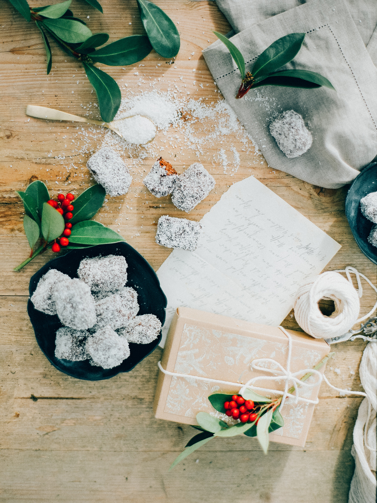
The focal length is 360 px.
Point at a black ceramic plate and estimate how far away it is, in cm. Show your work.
Position in the image: (134, 280)
Edge pixels: (49, 359), (146, 261)
Size in the image = √((146 - 49)² + (359 - 261)²) = 138 px
Physical size ≈ 17.1 cm
Distance = focal length × physical size / size in the image = 360 × 17.1 / 138 = 44.6 cm
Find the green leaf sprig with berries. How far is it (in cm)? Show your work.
Position in the image: (244, 413)
Edge pixels: (169, 468), (333, 354)
Size in the image = √((333 - 169)² + (468 - 354)²) = 200 px
Physical size ≈ 23.9 cm
Distance = focal length × physical size / size in the image = 360 × 23.9 / 200 = 43.0 cm
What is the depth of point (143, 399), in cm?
49.1
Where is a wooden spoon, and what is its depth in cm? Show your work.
Position in the image: (76, 118)
Edge pixels: (26, 109), (155, 133)
Size in the image = √((155 - 26)² + (133 - 109)²) = 131 px
Physical size ≈ 16.3 cm
Distance = focal length × physical size / size in the image = 360 × 16.3 / 131 = 44.8 cm
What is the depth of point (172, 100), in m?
0.457
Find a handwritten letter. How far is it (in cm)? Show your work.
Position in the image: (247, 258)
Edge pixels: (167, 299), (313, 225)
Size in the image = √((313 - 167)² + (299 - 225)²) = 164 px
Physical size ≈ 22.4 cm
Distance = focal length × physical size / size in the image = 360 × 22.4 / 164 = 49.2 cm
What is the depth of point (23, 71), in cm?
44.5
